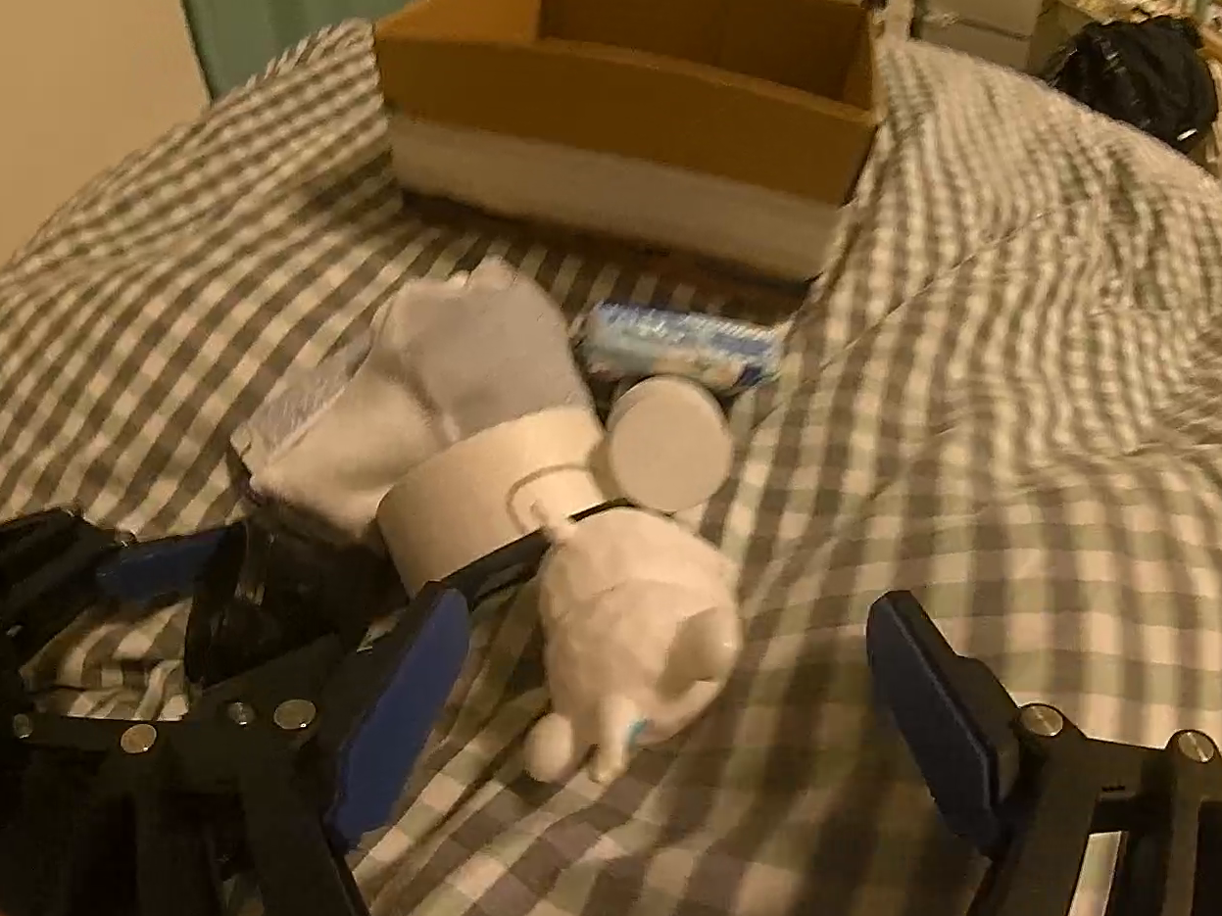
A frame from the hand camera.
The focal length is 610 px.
[request] With two side-by-side cameras at this spot, which would have the smaller pixel offset between views: the sock seen at (465, 379) or the plush toy?
[reply] the sock
[request] Would shifting the white round jar to the left, in the camera's view, reduce its clearance from the sock seen at (465, 379)?
[reply] yes
[request] If the photo were rotated 90 degrees clockwise, which would be further left: the blue-and-white packet seen at (682, 344) or the plush toy?
[reply] the plush toy
